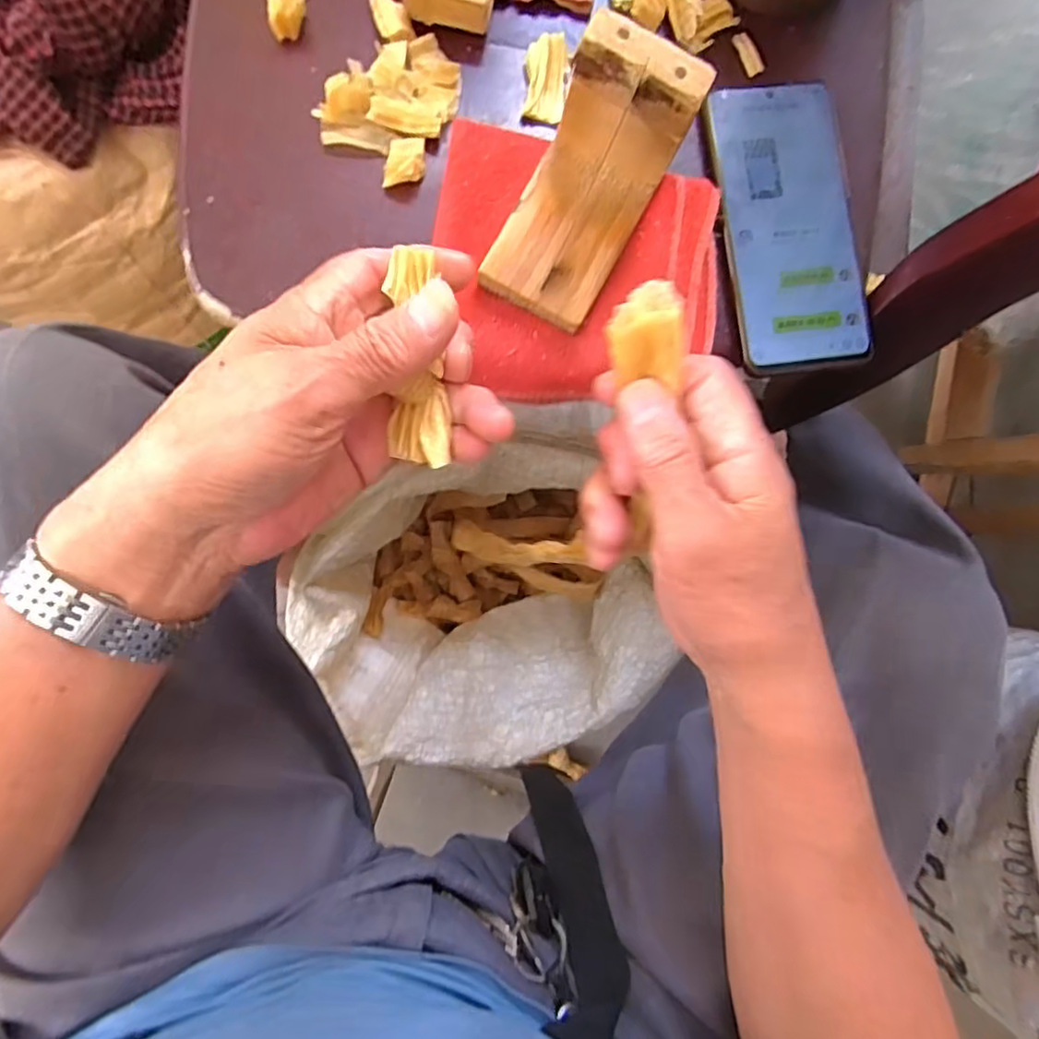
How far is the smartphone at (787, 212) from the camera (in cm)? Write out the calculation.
Edge pixels: (765, 86), (811, 369)
Real span across the view ≈ 16.1 cm
Span in pixels = √((811 − 765)² + (369 − 86)²) = 287 px
Focal length ≈ 630 px
Distance from the camera = focal length × real span / span in pixels = 630 × 16.1 / 287 = 35.3 cm
